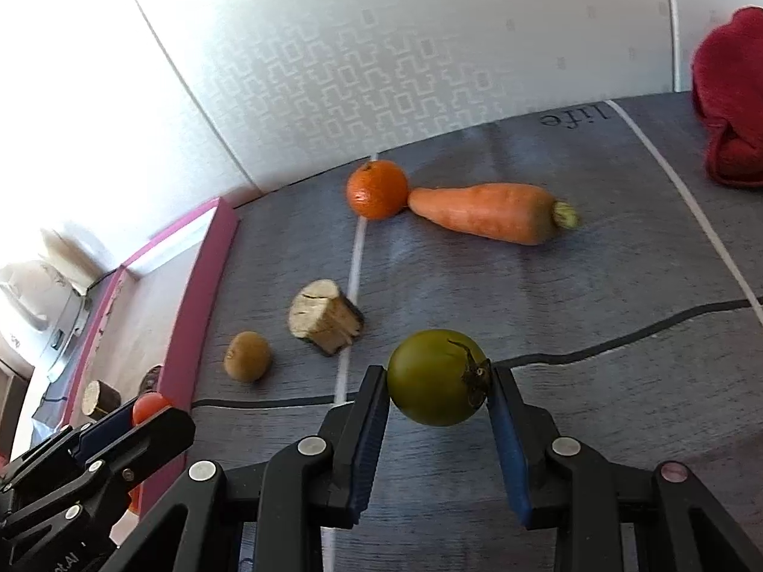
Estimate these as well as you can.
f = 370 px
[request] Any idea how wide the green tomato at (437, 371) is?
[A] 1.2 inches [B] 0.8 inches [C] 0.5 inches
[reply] [A] 1.2 inches
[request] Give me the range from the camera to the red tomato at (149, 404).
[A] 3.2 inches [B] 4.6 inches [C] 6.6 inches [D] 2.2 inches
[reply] [B] 4.6 inches
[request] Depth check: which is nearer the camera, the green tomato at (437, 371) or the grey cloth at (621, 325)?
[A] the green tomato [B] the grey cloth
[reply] [A] the green tomato
